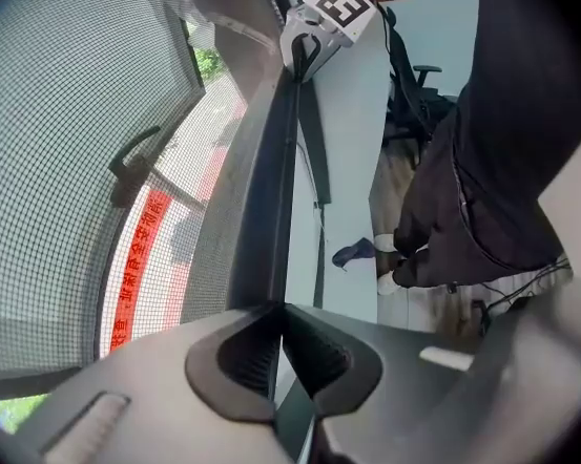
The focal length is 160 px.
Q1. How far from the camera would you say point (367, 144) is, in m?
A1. roughly 0.605 metres

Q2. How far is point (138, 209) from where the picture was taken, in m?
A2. roughly 0.230 metres

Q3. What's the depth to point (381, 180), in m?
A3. roughly 1.119 metres

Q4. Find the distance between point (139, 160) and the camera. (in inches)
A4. roughly 8.9 inches

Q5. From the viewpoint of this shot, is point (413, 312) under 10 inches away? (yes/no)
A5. no

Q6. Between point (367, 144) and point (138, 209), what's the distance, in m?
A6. roughly 0.809 metres

